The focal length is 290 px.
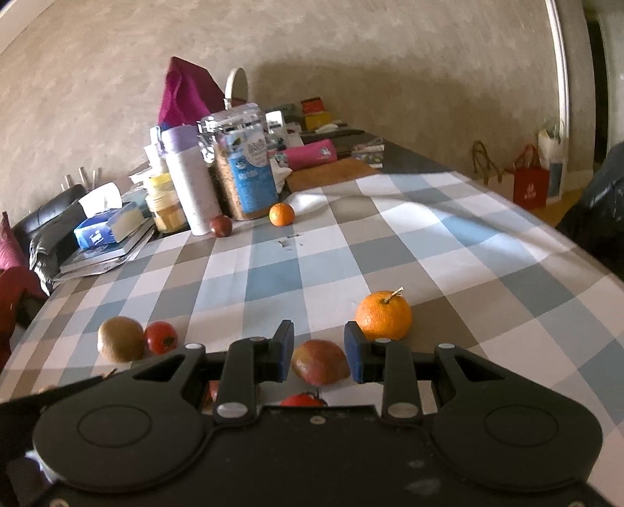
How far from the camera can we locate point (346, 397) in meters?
0.187

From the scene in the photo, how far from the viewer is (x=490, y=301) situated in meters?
0.231

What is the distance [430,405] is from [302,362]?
89mm

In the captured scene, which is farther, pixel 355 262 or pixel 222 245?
pixel 222 245

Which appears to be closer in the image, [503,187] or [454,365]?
[454,365]

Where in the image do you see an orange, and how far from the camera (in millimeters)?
[384,314], 206 millimeters

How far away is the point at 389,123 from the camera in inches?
58.83

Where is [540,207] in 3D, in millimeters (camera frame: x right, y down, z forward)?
(1656, -359, 1699)

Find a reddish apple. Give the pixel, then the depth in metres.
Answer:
(320,360), 0.183 metres

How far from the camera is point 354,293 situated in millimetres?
280

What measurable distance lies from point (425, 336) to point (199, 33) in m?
1.695

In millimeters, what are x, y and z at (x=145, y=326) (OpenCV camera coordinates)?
(-203, 83, 290)

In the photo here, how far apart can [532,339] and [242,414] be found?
9.11 inches

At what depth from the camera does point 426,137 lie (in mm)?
1554

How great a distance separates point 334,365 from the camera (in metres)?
0.182

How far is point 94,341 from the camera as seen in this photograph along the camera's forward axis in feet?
0.904

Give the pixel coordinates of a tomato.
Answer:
(302, 399)

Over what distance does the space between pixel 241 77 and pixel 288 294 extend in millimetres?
753

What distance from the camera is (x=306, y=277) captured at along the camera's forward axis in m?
0.319

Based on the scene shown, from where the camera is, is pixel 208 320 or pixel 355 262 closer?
pixel 208 320
